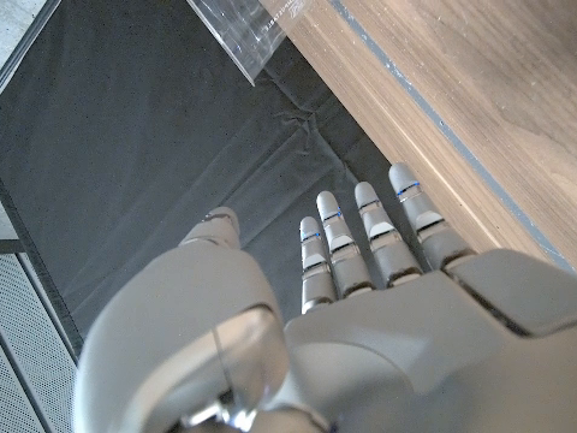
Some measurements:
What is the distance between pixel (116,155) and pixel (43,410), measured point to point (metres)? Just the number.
1.06
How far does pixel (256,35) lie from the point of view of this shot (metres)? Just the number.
0.22
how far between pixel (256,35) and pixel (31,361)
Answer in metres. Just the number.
1.60
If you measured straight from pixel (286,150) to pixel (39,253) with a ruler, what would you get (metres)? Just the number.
0.74
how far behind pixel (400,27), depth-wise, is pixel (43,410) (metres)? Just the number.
0.91
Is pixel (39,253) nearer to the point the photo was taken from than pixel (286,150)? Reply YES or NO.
NO
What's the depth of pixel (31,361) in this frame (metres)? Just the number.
1.22
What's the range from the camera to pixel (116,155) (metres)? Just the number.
0.73
